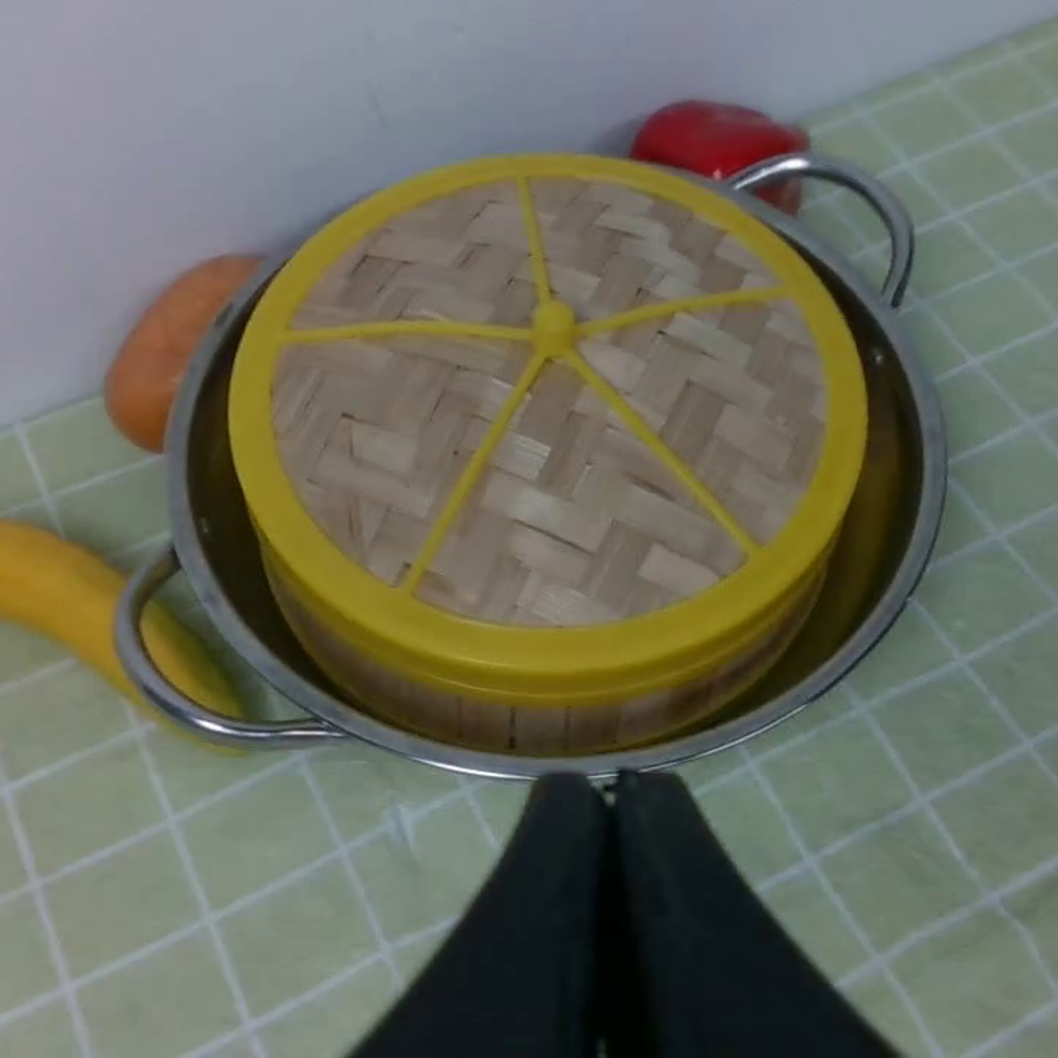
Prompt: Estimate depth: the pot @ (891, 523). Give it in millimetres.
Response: The camera is 467 mm from the pot @ (891, 523).

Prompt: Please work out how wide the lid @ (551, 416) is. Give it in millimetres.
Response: Around 213 mm across.

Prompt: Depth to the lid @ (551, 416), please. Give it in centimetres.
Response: Roughly 42.9 cm from the viewpoint.

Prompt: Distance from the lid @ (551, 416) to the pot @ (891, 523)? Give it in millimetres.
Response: They're about 129 mm apart.

